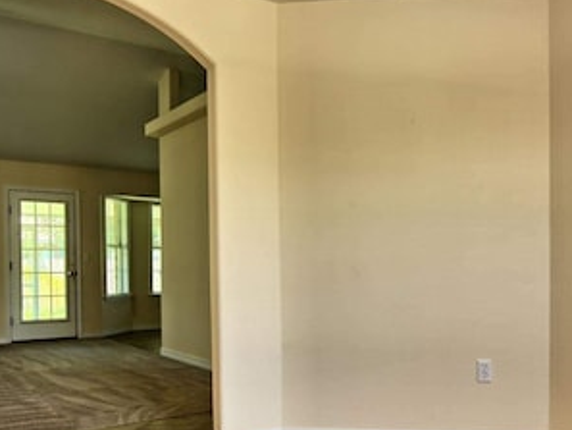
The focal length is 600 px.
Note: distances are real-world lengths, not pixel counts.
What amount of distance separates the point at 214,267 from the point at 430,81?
62.8 inches

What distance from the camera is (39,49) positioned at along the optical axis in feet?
21.7

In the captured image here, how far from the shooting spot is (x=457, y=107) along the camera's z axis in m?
3.30

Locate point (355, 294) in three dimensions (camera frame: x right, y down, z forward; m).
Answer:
(0.41, 0.46, 3.40)

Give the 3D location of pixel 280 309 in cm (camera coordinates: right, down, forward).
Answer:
(-2, 57, 353)

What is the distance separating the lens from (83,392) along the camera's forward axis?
521 cm

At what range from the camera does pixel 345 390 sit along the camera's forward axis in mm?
3366

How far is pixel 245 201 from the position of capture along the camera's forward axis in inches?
137

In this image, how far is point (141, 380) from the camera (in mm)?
5640

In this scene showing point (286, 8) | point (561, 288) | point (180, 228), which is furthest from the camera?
point (180, 228)

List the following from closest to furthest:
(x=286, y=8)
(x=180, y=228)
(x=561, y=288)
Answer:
(x=561, y=288), (x=286, y=8), (x=180, y=228)

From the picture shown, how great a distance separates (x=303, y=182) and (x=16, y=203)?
657 centimetres

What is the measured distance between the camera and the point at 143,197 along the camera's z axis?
9851mm

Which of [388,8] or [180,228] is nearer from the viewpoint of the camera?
[388,8]

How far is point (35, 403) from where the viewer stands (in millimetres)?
4809

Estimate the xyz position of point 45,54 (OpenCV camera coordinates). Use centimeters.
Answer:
(-243, -161, 676)

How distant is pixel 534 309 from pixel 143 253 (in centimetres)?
776

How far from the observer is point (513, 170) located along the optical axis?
319 centimetres

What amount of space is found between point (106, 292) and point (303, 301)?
6627 millimetres

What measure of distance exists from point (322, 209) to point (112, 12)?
107 inches

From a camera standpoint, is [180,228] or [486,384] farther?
[180,228]

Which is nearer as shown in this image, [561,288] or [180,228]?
[561,288]

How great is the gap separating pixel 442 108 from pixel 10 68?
17.4ft
